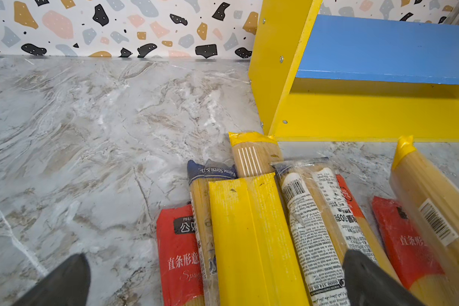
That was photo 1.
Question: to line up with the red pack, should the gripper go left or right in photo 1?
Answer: right

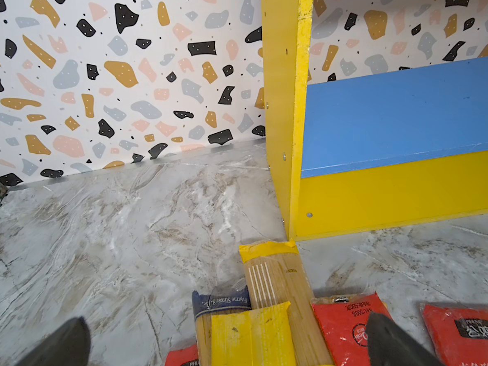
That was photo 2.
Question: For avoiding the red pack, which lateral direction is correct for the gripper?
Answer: left

